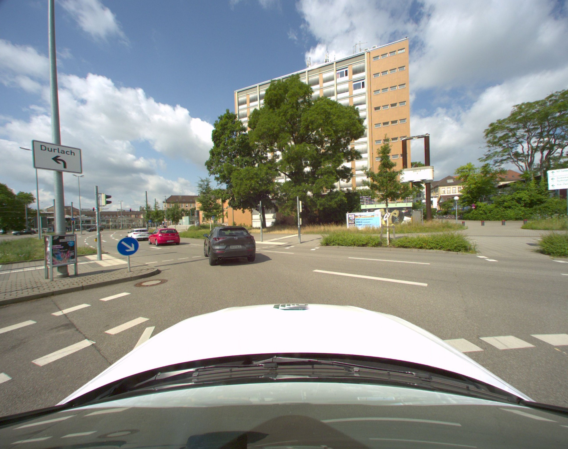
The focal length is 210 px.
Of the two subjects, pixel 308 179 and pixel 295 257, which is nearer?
pixel 295 257

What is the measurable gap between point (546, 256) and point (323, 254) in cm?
848

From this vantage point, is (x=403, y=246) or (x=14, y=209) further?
(x=14, y=209)

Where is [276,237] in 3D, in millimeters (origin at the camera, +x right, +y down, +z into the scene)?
(-1199, 1397, 21201)

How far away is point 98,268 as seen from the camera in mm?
7488

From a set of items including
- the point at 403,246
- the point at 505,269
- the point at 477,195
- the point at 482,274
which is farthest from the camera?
the point at 477,195

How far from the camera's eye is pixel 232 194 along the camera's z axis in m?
28.6

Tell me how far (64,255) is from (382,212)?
24.2m

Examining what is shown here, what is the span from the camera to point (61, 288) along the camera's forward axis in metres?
5.12

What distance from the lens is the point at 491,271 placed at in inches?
244

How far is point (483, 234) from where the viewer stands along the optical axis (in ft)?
48.4

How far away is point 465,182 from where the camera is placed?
132 ft

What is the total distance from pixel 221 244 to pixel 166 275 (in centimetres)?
192

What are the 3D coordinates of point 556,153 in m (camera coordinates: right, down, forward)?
(37.50, -9.62, 29.64)

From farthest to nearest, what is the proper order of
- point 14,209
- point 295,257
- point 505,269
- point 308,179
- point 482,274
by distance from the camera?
point 14,209, point 308,179, point 295,257, point 505,269, point 482,274

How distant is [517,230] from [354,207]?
53.1 feet

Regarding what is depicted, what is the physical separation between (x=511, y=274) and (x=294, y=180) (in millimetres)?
21666

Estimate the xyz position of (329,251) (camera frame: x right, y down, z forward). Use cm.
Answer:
(223, 151, 1149)

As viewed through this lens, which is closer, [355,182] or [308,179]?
[308,179]

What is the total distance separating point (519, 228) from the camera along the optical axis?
1674 cm

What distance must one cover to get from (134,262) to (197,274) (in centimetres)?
481

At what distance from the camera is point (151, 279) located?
20.5 ft

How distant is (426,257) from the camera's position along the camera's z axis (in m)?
8.83
